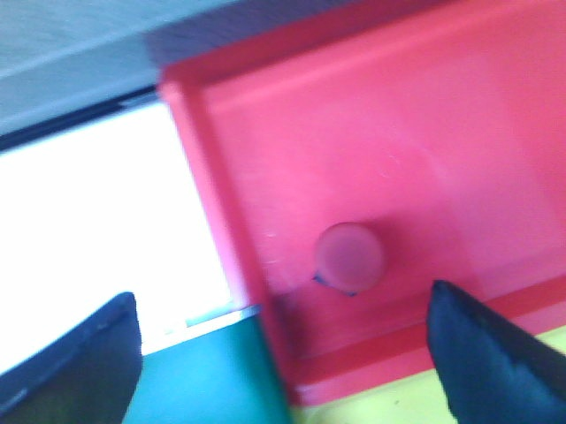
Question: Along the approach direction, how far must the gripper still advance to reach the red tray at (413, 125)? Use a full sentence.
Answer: Depth-wise, along the approach, the red tray at (413, 125) lies in front of the fingers by 221 mm.

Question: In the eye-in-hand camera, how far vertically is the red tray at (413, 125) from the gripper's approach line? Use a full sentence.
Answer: Looking through the wrist camera, the vertical separation between the gripper's forward line and the red tray at (413, 125) is 11 mm up.

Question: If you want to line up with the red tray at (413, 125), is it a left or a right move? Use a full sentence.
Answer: Relative to my fingers, the red tray at (413, 125) is on my right.

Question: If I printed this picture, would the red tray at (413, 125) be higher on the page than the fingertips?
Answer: Yes.

